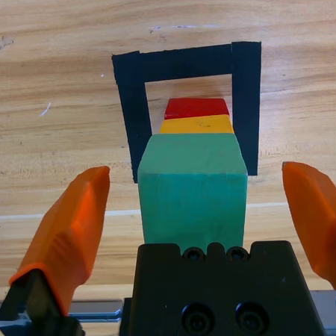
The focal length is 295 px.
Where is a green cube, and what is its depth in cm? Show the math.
Pixel: (194, 191)
Opposite edges: (139, 192), (246, 192)
Span in pixels = 246 - 139 = 107 px
True span: about 4.0 cm
Distance from the camera = focal length * true span / span in pixels = 295 * 4.0 / 107 = 11.0 cm
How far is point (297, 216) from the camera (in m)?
0.127
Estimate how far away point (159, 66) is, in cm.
20.6
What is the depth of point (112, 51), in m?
0.203
